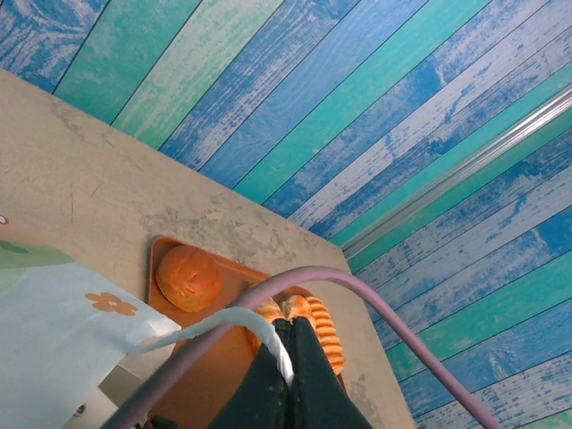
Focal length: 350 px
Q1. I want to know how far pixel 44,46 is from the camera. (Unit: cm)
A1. Looks like 50.2 centimeters.

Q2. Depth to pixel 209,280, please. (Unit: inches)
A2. Looks like 18.5 inches.

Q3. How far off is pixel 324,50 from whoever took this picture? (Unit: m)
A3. 0.624 meters or so.

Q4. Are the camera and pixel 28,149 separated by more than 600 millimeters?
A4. No.

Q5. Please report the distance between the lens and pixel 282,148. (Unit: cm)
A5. Around 75.8 centimeters.

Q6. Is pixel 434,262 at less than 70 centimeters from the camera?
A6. No.

